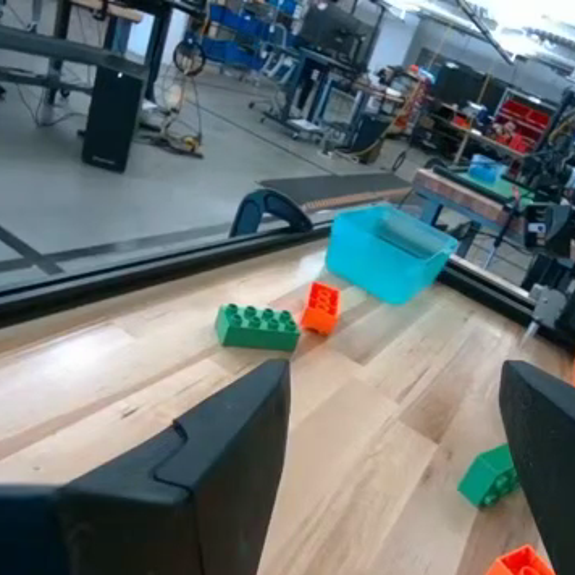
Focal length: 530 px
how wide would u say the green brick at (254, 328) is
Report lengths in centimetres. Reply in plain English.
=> Best guess: 3.6 cm.
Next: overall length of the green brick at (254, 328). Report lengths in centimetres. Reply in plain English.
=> It comes to about 6.7 cm.
